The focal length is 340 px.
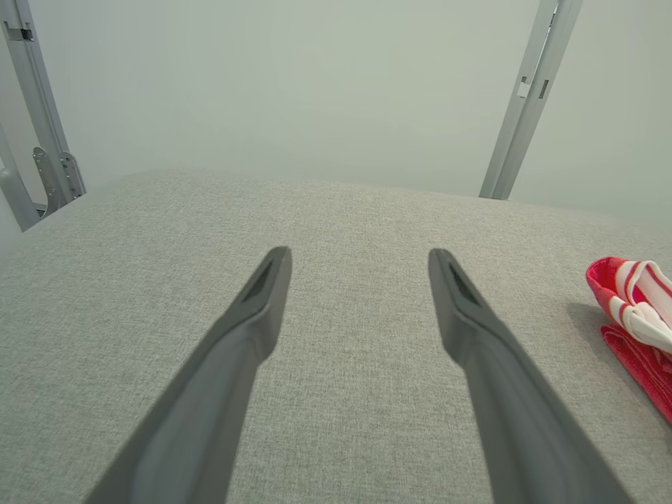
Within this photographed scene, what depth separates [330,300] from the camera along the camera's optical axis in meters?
0.265

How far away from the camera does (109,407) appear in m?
0.192

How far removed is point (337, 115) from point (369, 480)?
0.664m

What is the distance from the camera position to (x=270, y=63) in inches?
25.86

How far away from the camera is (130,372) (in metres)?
0.209

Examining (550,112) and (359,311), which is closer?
(359,311)

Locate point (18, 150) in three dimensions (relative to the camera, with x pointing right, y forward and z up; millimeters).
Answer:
(-686, 715, 220)

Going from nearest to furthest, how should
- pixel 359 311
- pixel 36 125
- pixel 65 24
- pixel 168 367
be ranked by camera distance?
1. pixel 168 367
2. pixel 359 311
3. pixel 65 24
4. pixel 36 125

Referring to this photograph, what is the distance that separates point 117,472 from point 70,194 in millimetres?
1018

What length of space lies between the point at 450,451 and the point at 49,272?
1.063 ft

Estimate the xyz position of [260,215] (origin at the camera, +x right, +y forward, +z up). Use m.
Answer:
(-0.081, 0.364, 0.040)

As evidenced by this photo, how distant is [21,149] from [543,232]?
100.4 centimetres

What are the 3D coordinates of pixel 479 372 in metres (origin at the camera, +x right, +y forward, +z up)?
(0.030, 0.071, -0.025)

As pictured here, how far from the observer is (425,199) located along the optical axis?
443 millimetres

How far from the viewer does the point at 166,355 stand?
8.65 inches

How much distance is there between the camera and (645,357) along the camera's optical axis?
0.220m

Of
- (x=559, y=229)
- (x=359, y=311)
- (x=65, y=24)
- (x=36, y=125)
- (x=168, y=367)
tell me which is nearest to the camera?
(x=168, y=367)

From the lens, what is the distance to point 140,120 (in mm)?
745

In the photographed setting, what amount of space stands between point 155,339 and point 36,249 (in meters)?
0.183

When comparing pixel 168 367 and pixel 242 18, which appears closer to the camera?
pixel 168 367

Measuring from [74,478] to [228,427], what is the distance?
16.4cm

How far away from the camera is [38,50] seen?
0.679 meters

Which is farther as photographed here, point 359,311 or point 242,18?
point 242,18
